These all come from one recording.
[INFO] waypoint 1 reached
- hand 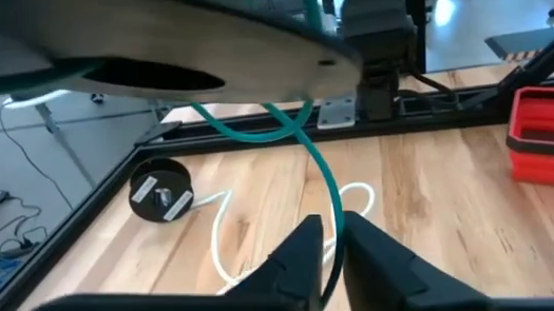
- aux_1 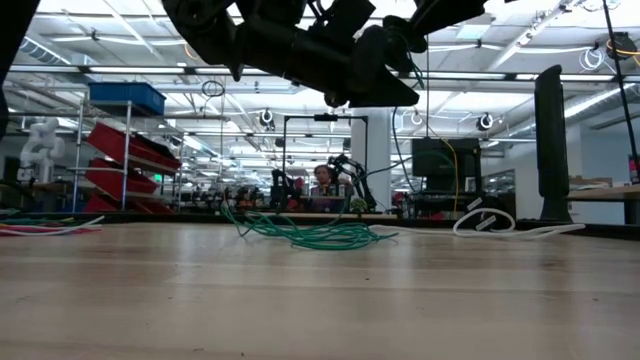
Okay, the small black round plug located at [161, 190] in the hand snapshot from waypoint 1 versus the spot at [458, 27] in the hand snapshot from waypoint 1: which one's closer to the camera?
The small black round plug located at [161, 190] in the hand snapshot from waypoint 1 is the nearer one.
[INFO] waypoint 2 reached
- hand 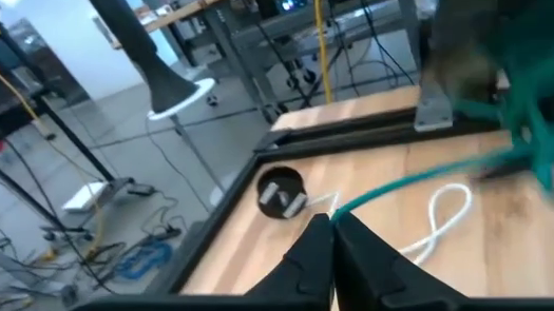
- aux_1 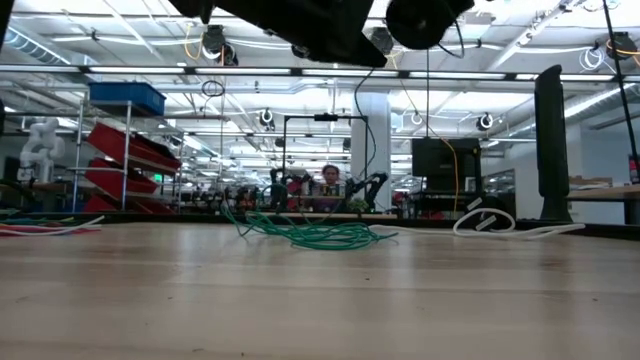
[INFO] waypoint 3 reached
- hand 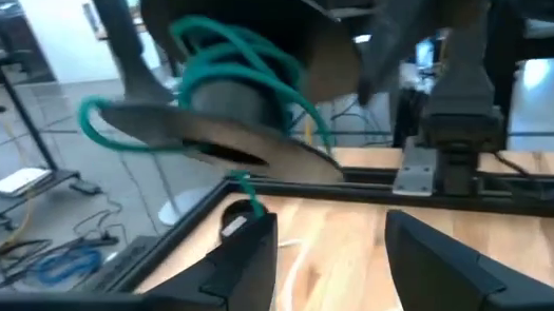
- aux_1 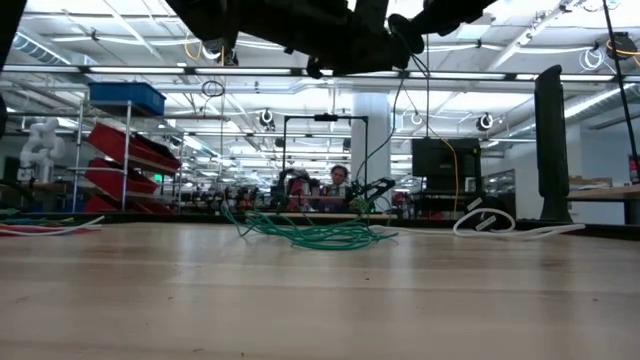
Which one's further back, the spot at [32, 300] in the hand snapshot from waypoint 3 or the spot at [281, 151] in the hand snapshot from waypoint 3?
I think the spot at [281, 151] in the hand snapshot from waypoint 3.
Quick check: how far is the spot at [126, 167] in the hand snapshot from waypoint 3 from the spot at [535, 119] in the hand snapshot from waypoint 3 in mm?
Approximately 3037 millimetres.
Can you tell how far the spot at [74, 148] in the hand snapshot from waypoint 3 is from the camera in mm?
3368 millimetres from the camera.
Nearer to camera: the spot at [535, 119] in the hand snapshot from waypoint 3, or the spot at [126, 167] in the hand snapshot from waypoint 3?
Going with the spot at [535, 119] in the hand snapshot from waypoint 3.
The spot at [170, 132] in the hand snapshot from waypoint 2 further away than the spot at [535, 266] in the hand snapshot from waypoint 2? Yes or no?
yes
